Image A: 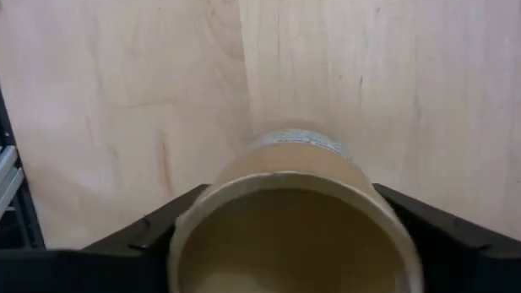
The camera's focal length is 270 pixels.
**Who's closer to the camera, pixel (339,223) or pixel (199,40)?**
pixel (339,223)

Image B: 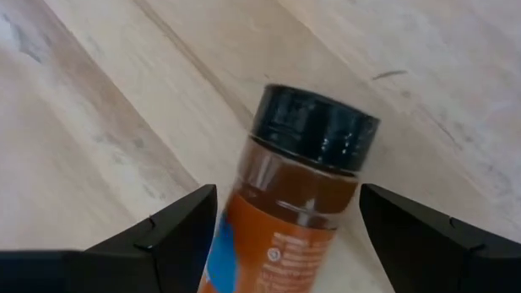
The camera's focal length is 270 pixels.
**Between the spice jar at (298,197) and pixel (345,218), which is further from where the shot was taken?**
pixel (345,218)

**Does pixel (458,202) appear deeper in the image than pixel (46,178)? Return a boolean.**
false

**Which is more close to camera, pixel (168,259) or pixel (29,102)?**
pixel (168,259)

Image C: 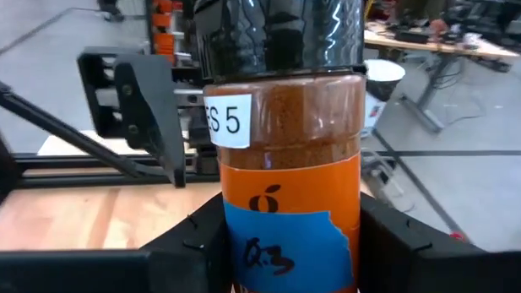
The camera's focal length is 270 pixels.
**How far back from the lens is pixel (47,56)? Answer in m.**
approx. 2.649 metres

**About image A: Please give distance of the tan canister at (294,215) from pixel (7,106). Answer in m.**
approx. 0.238 metres

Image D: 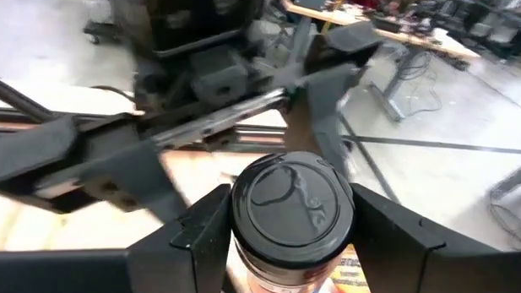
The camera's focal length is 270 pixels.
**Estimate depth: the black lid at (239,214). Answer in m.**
approx. 0.088 metres

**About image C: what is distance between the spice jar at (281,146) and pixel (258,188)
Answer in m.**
approx. 0.012 metres

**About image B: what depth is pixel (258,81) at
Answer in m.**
approx. 0.128 metres

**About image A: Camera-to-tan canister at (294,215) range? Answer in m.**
approx. 0.071 metres

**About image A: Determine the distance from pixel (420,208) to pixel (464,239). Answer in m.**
approx. 0.019 metres

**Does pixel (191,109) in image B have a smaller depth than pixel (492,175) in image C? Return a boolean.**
true

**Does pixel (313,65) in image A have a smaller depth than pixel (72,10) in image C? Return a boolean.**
true

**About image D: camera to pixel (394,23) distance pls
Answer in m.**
approx. 2.041 metres

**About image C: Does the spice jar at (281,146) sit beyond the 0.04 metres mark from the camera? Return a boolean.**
true

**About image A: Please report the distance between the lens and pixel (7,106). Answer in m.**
approx. 0.199 metres

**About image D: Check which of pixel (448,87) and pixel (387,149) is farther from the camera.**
pixel (448,87)

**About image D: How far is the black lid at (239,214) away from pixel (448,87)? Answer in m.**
approx. 4.643 metres

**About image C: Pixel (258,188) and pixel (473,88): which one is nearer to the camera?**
pixel (258,188)

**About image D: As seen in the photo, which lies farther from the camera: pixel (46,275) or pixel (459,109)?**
pixel (459,109)

